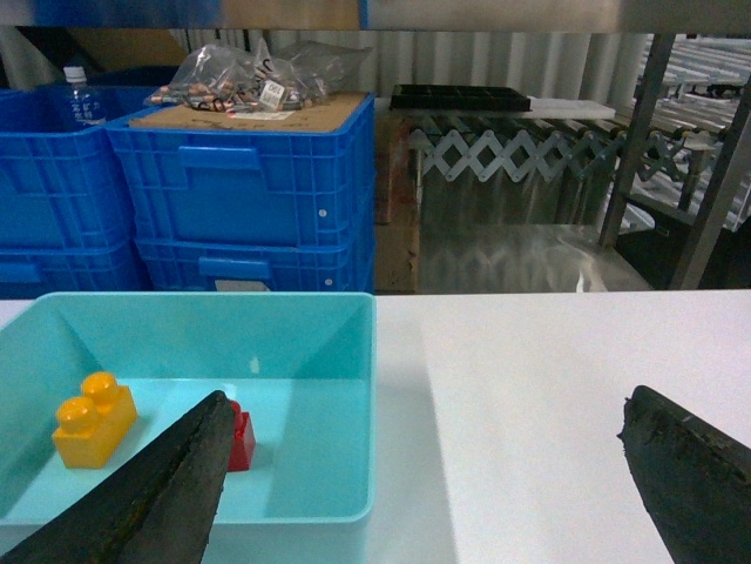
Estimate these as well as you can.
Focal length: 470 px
How far do the arm's fingertips sit from the red block? I need it in centimeters. A rough figure will do. -> 32
